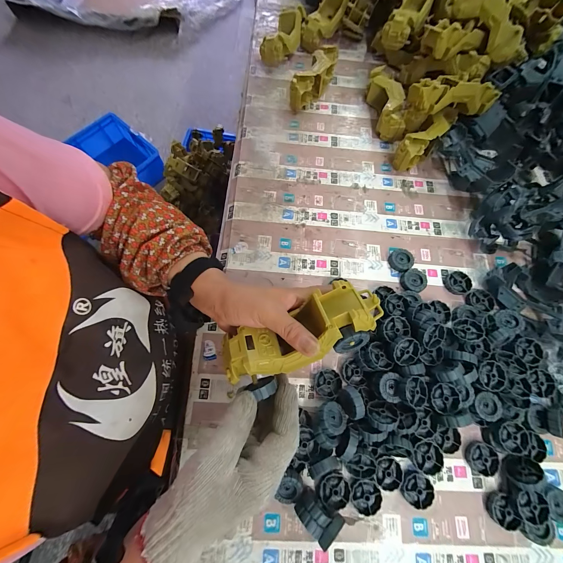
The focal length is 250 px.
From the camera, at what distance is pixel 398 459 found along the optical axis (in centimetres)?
34.1

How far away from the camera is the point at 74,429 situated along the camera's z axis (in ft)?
0.711

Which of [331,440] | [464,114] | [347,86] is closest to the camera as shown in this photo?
[331,440]

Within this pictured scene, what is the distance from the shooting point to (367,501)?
32.2 cm

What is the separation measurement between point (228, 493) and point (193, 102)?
76.37 inches

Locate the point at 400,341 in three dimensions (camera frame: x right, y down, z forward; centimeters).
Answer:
(16.2, 8.1, 34.4)

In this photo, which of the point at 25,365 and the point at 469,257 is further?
the point at 469,257

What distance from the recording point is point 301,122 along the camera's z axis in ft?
1.787

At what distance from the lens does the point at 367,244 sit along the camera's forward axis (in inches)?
17.36

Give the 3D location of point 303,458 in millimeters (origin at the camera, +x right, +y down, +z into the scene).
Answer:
(28, 228, 324)

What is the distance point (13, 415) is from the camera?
0.605 ft

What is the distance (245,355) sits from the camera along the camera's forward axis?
0.251 meters

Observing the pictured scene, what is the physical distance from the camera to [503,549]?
31.9 cm

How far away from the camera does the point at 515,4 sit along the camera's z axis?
1.572ft

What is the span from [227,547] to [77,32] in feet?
9.347

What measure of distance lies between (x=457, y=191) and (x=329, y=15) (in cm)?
54.5

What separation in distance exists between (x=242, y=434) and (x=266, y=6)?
39.74 inches

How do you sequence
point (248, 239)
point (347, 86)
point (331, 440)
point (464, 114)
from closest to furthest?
point (331, 440)
point (248, 239)
point (464, 114)
point (347, 86)

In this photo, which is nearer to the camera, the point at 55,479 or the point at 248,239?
the point at 55,479

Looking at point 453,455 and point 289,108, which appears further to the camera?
point 289,108

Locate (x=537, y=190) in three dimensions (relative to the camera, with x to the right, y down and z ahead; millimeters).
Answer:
(493, -174, 484)

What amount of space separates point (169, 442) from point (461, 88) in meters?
0.751

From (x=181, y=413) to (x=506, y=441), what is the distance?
44.6 cm
